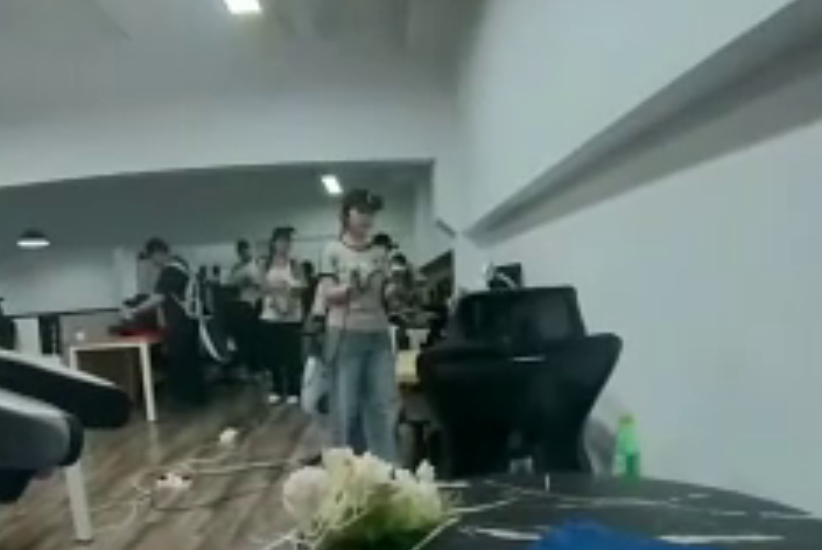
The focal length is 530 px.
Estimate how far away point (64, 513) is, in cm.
224.0
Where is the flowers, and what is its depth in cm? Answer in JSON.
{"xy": [358, 495], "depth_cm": 57.5}
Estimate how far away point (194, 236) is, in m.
4.619
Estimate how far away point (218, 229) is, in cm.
466.3
